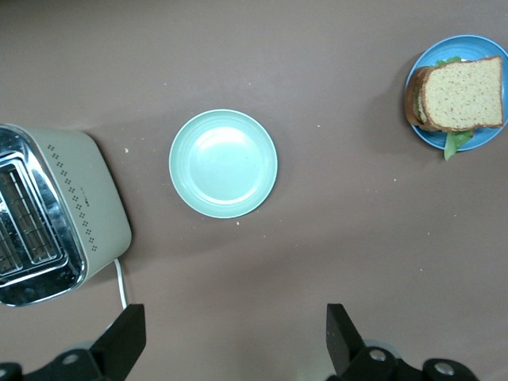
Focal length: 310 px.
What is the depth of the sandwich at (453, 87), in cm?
51.8
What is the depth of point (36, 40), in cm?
55.6
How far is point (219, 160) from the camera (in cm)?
57.9
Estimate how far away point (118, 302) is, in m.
0.627
